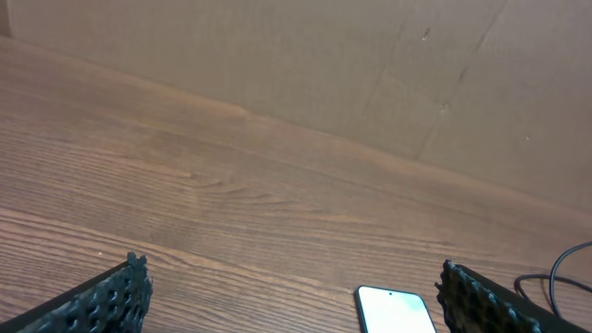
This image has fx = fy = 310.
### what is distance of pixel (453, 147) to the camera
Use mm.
Its depth is about 643 mm.

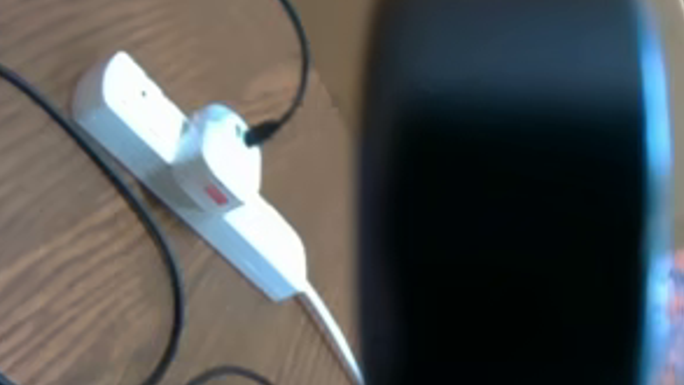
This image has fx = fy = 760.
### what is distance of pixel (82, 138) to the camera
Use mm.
Its depth is about 467 mm.

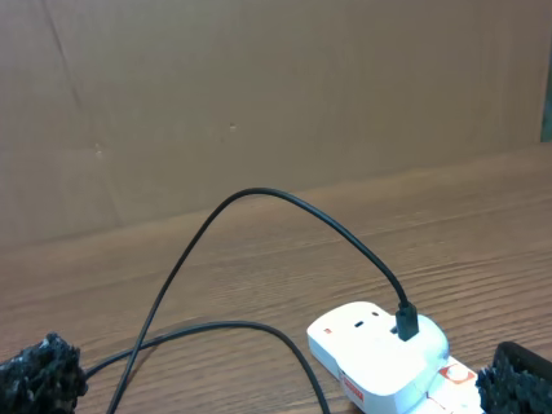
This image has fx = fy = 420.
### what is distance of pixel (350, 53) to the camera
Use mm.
Its depth is about 576 mm.

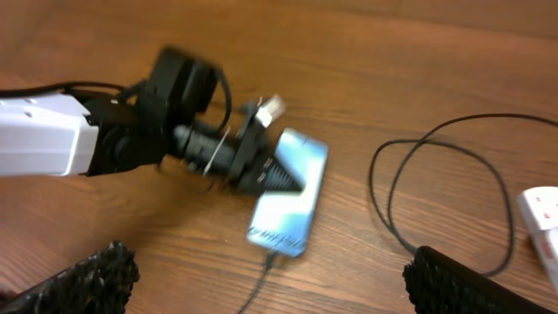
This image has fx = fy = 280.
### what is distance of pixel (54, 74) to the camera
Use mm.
Its depth is about 667 mm.

